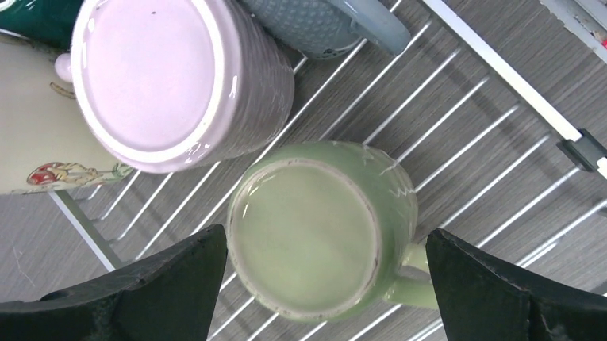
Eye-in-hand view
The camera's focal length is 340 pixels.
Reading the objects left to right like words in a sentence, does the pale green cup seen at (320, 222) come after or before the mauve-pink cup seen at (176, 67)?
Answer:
After.
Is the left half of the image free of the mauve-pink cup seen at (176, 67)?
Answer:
No.
